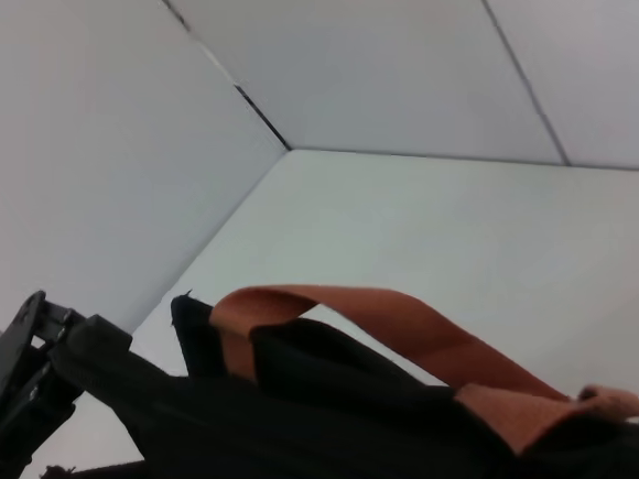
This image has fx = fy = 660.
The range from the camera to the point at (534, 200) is 52.1 cm.
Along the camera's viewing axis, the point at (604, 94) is 43.2 cm out.
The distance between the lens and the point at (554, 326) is 43.5 cm.
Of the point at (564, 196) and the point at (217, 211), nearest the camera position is the point at (564, 196).
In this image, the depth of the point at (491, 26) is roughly 44.2 cm.
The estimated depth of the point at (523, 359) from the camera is 43.1 cm.
